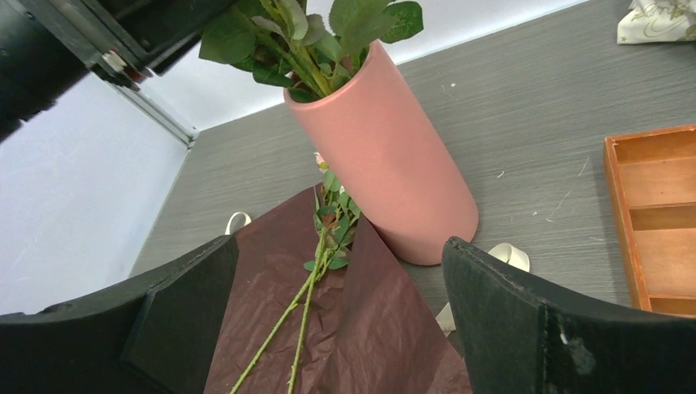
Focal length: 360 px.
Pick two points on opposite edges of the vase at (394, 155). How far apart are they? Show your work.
True size ≈ 10.0 cm
Endpoints: (345, 188), (434, 129)
Size in the image = √((434 − 345)² + (188 − 129)²) = 107 px
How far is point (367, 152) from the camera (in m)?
0.292
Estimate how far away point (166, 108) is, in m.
0.965
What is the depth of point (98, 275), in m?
0.806
